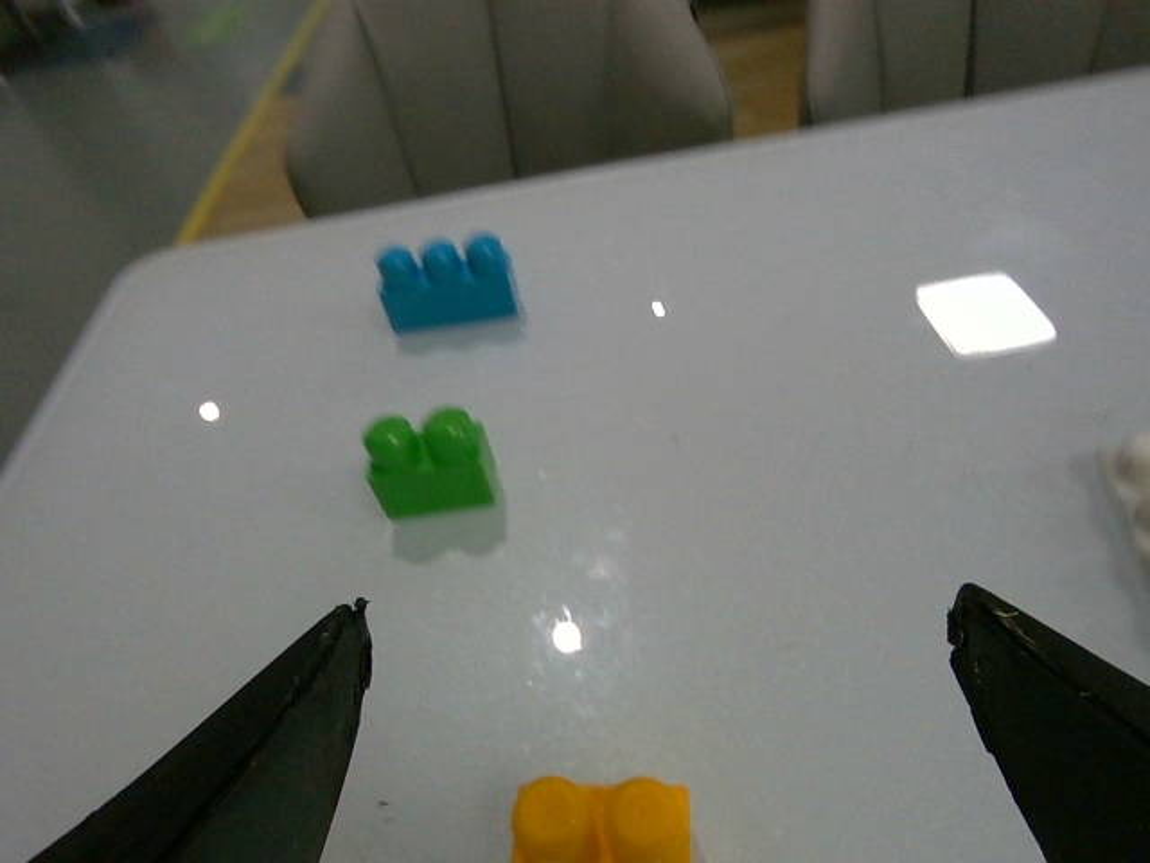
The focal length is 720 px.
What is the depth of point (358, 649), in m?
0.098
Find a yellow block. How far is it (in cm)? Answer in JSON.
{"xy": [602, 818], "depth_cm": 24.8}
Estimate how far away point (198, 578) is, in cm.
41.1
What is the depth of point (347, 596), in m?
0.387
